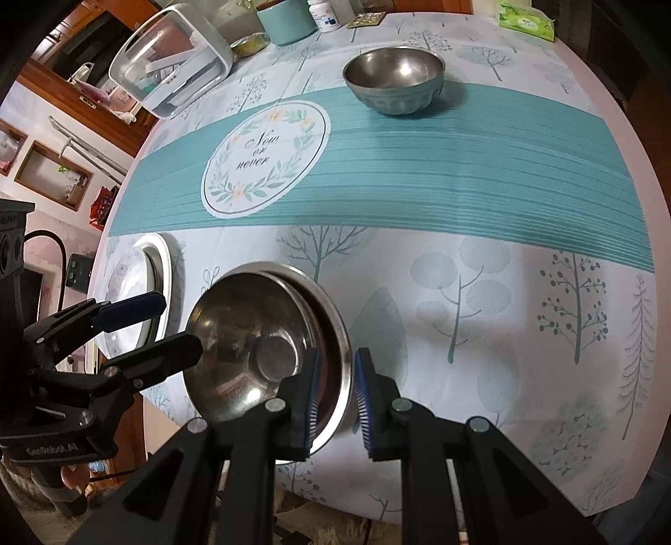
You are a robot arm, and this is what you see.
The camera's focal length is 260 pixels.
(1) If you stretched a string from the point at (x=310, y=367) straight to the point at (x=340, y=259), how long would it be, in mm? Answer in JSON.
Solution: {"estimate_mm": 132}
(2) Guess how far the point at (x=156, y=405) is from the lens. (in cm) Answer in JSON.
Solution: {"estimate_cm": 26.5}
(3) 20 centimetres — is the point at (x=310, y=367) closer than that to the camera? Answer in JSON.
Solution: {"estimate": true}
